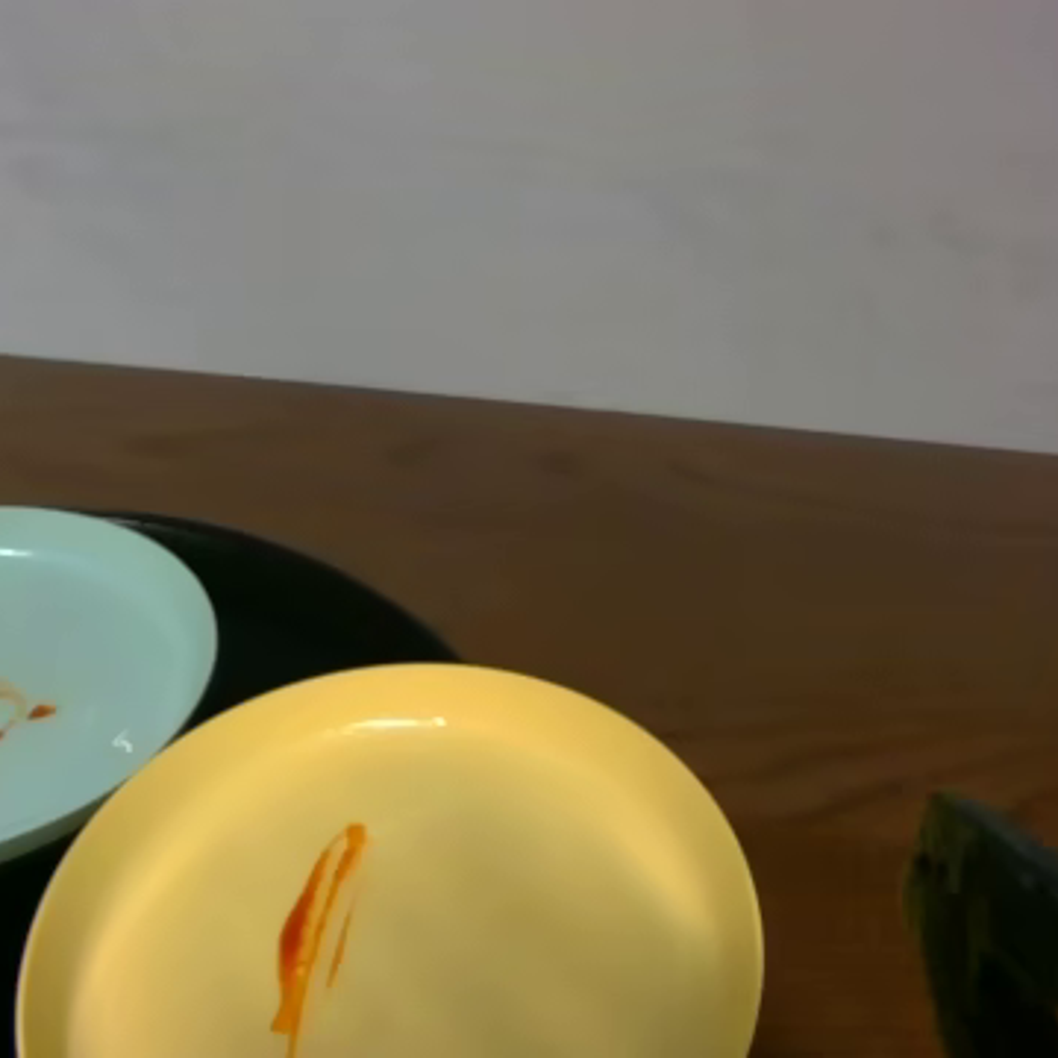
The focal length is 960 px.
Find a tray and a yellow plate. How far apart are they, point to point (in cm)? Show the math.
Tray: pixel (304, 621), depth ~ 38.3 cm
Yellow plate: pixel (521, 924), depth ~ 26.2 cm
Offset across the image ~ 10.3 cm
Depth offset = 38.3 - 26.2 = 12.1 cm
Total distance = sqrt(offset across the image**2 + depth offset**2) = sqrt(10.3**2 + 12.1**2) = 15.9 cm
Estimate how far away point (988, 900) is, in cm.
8.6
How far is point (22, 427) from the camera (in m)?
0.517
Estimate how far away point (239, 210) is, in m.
0.554
